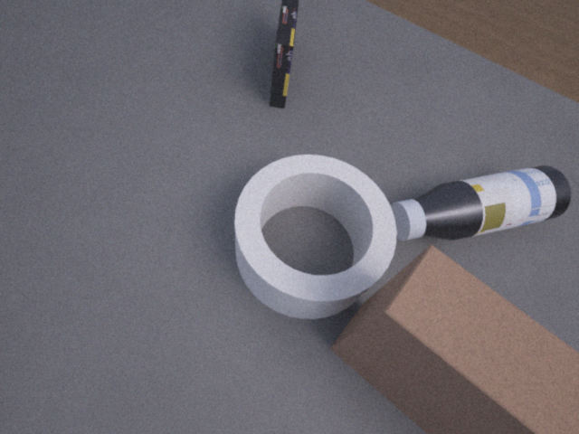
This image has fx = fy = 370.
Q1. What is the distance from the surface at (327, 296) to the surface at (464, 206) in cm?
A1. 12.7 cm.

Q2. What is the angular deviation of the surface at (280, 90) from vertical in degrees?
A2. 0°.

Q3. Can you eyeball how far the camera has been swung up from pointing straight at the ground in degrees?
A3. 29°.

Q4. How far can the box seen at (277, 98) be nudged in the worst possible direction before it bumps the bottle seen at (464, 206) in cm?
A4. 13.9 cm.

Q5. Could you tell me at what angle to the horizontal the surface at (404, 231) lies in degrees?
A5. 90°.

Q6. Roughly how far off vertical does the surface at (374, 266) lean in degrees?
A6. 90°.

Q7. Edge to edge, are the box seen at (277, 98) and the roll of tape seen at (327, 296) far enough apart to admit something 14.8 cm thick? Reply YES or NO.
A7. NO.

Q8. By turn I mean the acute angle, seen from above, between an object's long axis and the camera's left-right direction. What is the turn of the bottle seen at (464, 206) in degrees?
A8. 15°.

